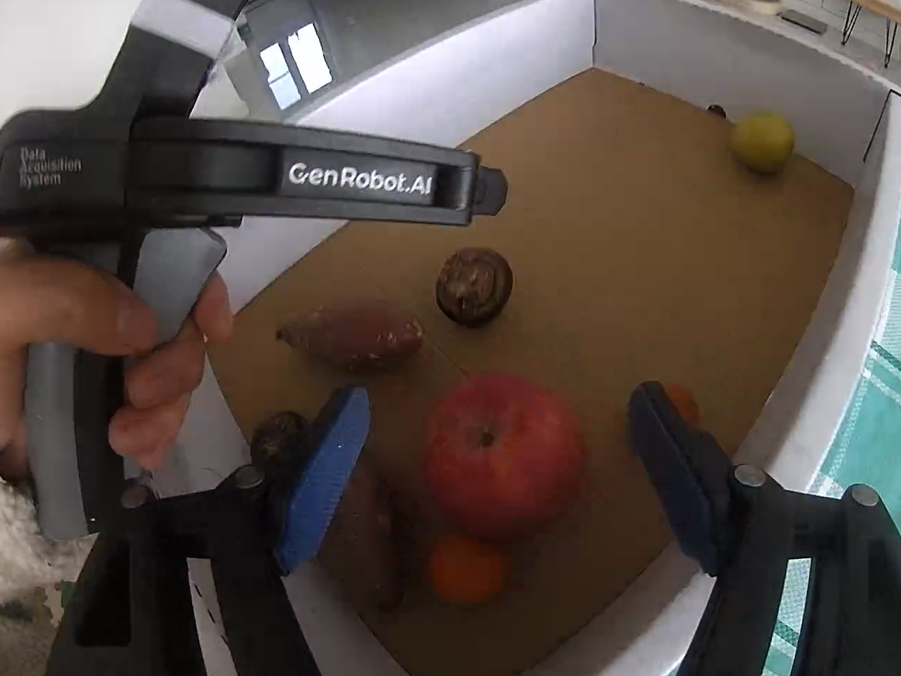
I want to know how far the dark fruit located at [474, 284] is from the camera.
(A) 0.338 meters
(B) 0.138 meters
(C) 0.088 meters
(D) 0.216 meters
(D)
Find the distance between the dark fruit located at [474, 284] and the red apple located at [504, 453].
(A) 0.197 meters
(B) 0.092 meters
(B)
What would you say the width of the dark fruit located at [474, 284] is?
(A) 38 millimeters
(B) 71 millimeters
(A)
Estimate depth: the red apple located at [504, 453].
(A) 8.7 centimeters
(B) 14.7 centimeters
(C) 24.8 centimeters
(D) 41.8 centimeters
(B)
